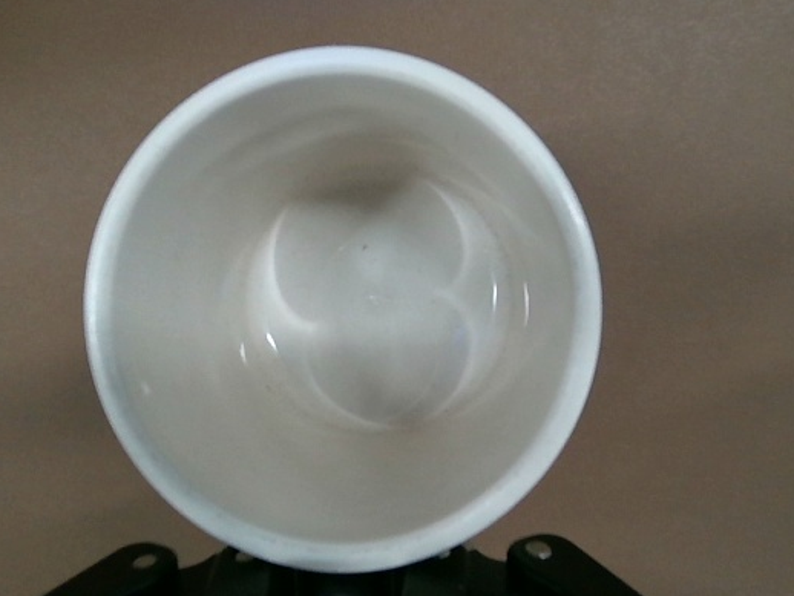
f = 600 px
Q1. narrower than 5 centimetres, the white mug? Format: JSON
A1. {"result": false}

